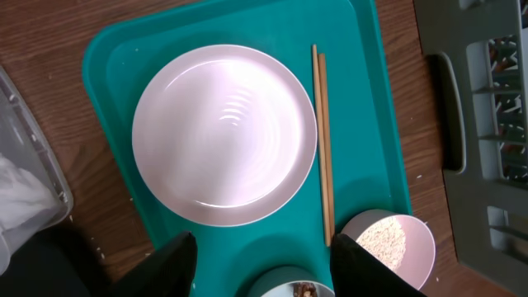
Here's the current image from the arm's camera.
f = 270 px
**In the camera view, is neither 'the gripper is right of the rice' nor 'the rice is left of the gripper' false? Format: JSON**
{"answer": "no"}

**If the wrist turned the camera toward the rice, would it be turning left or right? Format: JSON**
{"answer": "right"}

